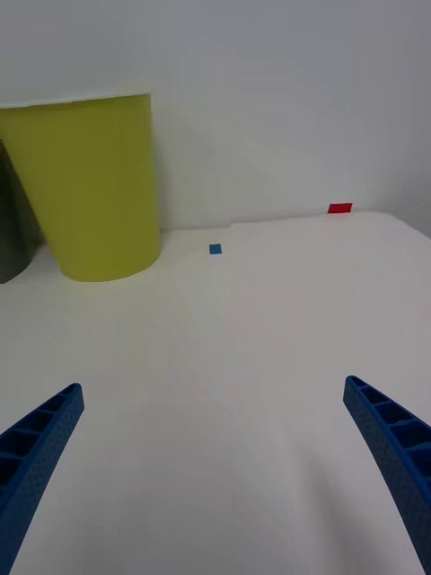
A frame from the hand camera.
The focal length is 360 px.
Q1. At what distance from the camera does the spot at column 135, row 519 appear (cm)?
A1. 21.9 centimeters

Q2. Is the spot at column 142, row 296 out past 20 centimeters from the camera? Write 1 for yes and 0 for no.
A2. 1

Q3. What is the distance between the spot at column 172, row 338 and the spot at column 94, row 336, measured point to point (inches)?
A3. 3.5 inches

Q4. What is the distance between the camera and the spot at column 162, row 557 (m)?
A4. 0.200 meters

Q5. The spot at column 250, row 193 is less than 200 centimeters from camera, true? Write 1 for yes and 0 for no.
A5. 1

